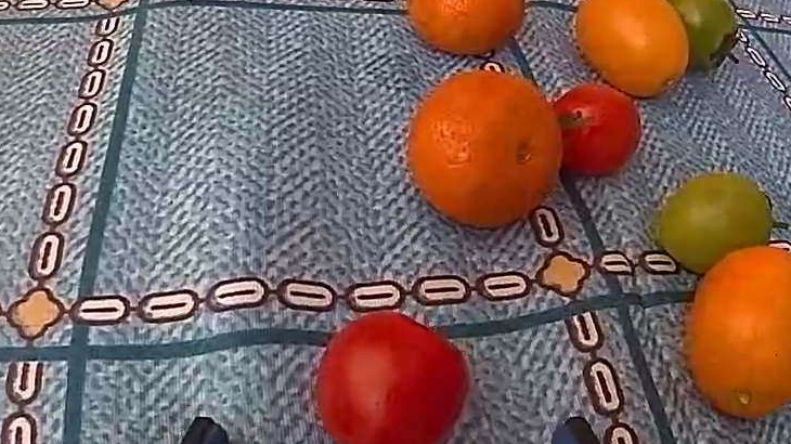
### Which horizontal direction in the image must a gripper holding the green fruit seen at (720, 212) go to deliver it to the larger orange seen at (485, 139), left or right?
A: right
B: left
B

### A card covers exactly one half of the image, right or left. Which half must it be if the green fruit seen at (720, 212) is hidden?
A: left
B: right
B

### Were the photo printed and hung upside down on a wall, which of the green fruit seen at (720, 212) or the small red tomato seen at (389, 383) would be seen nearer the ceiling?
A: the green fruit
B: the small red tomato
B

